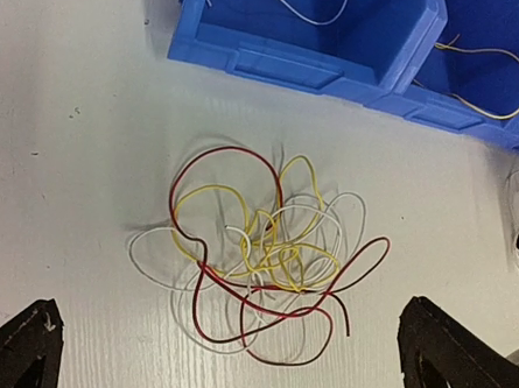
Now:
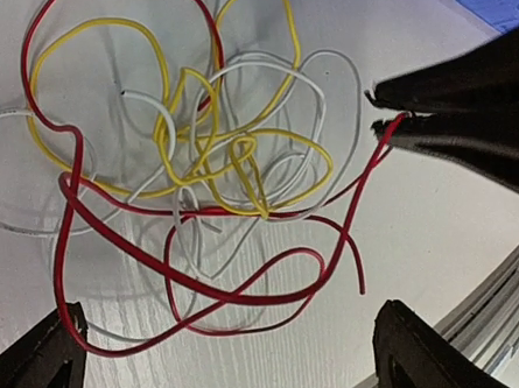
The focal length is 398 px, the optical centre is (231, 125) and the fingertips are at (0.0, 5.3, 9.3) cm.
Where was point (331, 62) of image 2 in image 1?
[350, 200]
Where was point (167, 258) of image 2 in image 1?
[242, 311]
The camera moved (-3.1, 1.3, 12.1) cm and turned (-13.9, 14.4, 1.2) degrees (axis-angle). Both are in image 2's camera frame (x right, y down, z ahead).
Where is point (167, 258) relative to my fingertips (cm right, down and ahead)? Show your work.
Same point in image 1: (242, 311)
Lens distortion: too large to triangulate
Estimated depth ≈ 14.9 cm
Right of the camera ≈ -2.5 cm
Down from the camera ≈ 5.2 cm
Offset = (right, down, depth) − fingertips = (-2.5, 5.2, 14.9) − (0.0, 5.3, 9.3) = (-2.5, -0.1, 5.6) cm
Between the fingers? no
